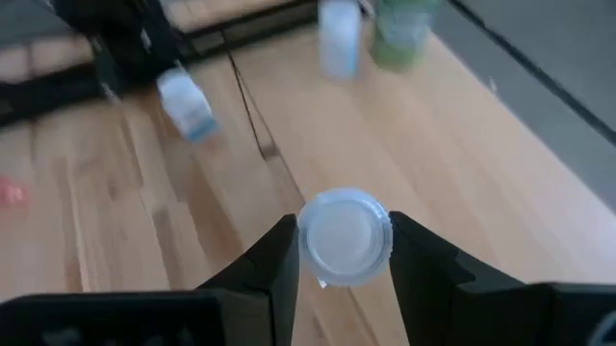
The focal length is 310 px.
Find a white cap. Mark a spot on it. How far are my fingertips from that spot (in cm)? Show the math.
Where the fingertips would meet: at (343, 226), depth ≈ 10.9 cm
White cap: at (345, 224), depth ≈ 9.9 cm
Forward = object depth − fingertip depth = 9.9 − 10.9 = -1.0 cm
Right of the fingertips ≈ -0.1 cm
Down from the fingertips ≈ -0.2 cm
Total distance = √(forward² + right² + down²) = √((-1.0)² + (-0.1)² + (-0.2)²) = 1.0 cm
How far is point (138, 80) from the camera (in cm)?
45.9
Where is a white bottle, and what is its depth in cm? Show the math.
Pixel: (334, 37)
Opposite edges: (320, 39), (360, 39)
Span in pixels = 360 − 320 = 40 px
Physical span ≈ 3.4 cm
Distance from the camera = focal length × physical span / span in pixels = 310 × 3.4 / 40 = 26.4 cm
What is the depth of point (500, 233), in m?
0.212
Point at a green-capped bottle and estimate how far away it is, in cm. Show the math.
Pixel: (402, 15)
Opposite edges: (375, 31), (425, 36)
Span in pixels = √((425 − 375)² + (36 − 31)²) = 50 px
Physical span ≈ 4.1 cm
Distance from the camera = focal length × physical span / span in pixels = 310 × 4.1 / 50 = 25.4 cm
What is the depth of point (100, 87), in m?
0.446
